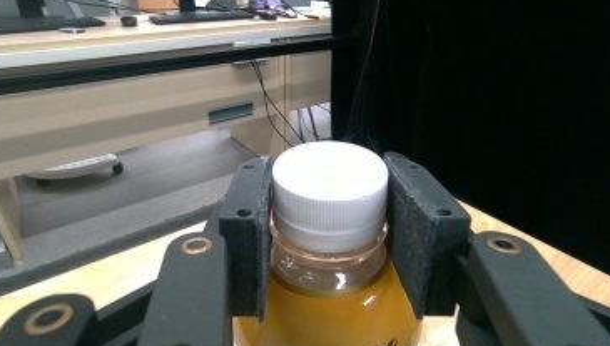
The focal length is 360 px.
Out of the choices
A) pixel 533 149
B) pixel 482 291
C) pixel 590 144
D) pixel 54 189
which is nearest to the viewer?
pixel 482 291

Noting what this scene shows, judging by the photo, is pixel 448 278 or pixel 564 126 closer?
pixel 448 278

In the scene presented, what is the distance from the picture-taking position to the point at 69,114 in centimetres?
119.3

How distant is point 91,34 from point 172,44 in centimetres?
26.4

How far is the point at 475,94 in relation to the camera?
139.0 cm

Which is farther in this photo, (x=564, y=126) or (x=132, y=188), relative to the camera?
(x=132, y=188)

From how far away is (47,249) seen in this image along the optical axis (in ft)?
4.353

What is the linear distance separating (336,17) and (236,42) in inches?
15.52

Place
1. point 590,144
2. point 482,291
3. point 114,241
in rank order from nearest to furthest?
1. point 482,291
2. point 590,144
3. point 114,241

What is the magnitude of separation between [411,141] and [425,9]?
0.569 meters

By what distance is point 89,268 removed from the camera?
442 millimetres

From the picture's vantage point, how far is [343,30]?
4.519 feet

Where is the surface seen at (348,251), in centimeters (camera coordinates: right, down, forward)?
(1.0, 1.8, 8.2)

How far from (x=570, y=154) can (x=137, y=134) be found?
150.6cm

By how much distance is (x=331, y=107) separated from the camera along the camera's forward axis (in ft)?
5.116

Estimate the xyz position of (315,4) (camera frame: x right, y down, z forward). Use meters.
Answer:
(0.059, -1.043, 2.219)

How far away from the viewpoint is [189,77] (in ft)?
4.567

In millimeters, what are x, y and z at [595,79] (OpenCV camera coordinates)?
(844, -273, 1079)

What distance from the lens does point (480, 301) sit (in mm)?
64

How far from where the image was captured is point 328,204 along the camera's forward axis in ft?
0.255

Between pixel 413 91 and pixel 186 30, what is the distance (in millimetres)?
978

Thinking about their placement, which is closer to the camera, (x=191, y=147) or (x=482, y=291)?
(x=482, y=291)

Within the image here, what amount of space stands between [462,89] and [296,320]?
59.87 inches
